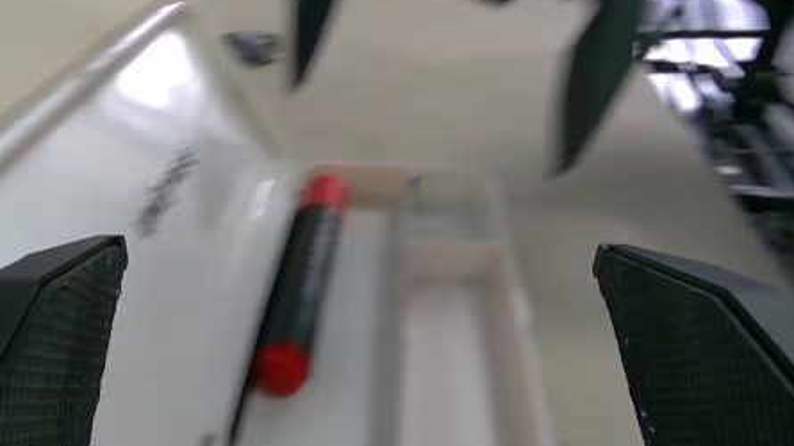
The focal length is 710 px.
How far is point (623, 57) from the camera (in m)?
0.210
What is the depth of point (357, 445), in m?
0.211
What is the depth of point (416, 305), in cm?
26.7
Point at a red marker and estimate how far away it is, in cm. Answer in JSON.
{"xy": [291, 288], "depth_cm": 26.1}
